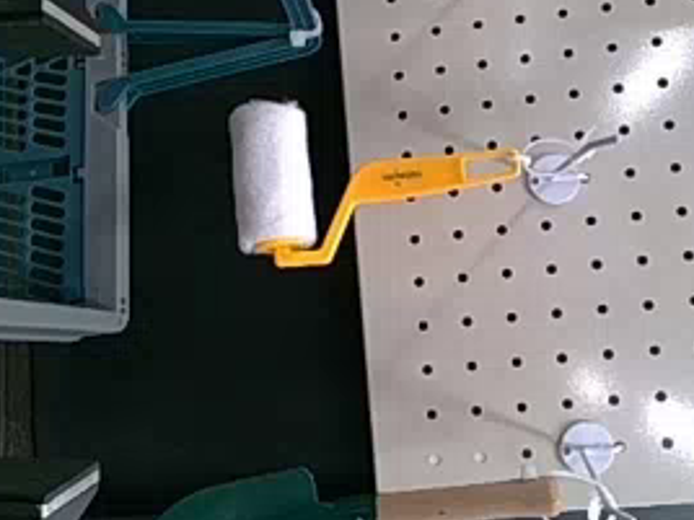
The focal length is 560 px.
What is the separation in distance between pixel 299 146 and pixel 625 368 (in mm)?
242

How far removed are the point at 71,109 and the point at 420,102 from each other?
214 millimetres

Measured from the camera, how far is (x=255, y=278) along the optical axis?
1.325 feet

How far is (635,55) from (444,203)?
0.527 feet

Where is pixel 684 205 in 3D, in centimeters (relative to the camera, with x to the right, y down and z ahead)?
(21.7, -3.5, 34.7)

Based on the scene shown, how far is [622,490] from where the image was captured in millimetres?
336

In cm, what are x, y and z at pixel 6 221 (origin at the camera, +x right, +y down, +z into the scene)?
(-18.1, -2.1, 30.5)

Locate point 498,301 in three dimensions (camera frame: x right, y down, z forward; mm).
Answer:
(99, 27, 360)

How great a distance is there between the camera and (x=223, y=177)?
41.4cm

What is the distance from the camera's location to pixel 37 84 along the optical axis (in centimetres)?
31.6

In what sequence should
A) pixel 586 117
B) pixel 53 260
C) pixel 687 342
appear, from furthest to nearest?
1. pixel 586 117
2. pixel 687 342
3. pixel 53 260

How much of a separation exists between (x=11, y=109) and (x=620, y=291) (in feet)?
1.237

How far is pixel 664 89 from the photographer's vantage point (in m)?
0.356

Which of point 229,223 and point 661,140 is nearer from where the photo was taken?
point 661,140

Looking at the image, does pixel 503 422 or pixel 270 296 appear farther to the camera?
pixel 270 296

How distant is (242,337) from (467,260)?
16.6 cm

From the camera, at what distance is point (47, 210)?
0.998ft

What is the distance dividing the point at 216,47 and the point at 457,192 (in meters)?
0.210

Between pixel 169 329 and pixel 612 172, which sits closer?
pixel 612 172

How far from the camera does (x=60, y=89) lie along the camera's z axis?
31.1 centimetres

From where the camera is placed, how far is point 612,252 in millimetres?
352

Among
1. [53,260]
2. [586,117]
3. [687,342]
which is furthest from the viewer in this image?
[586,117]

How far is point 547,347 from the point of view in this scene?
352 millimetres
